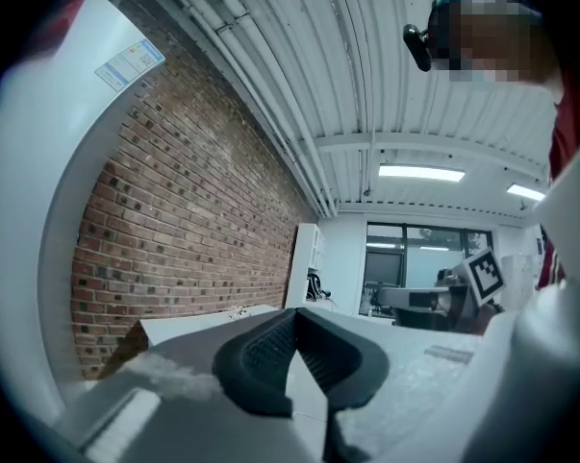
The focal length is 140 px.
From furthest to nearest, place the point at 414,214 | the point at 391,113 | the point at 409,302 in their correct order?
the point at 414,214 > the point at 391,113 > the point at 409,302

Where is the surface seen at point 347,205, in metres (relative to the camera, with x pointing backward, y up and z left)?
(-3.127, 0.603, -1.306)

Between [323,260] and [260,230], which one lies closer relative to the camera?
[260,230]

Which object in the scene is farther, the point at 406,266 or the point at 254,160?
the point at 406,266

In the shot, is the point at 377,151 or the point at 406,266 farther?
the point at 406,266

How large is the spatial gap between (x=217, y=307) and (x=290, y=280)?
1133 millimetres

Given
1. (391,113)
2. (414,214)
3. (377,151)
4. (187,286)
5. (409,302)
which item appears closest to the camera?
(409,302)

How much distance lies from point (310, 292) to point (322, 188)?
168.2 centimetres

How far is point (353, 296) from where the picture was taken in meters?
2.571

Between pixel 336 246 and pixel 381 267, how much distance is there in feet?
3.672

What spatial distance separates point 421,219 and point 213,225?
12.298ft

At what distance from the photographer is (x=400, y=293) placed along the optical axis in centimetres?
14.9

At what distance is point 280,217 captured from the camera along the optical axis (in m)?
1.788

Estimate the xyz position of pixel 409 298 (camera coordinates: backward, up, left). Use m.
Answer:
(-0.139, -0.082, -0.147)

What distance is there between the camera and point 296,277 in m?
1.935

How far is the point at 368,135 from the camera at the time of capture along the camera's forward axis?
141.5 centimetres

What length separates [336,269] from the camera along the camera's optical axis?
2845 mm

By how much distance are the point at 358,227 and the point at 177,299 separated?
10.475 ft

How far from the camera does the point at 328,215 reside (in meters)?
3.095

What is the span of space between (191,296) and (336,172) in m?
2.540

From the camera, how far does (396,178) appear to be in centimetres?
203.1

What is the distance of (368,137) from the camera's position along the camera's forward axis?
4.612 ft

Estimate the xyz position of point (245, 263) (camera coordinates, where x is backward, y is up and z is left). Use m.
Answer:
(-1.263, -0.292, 0.400)
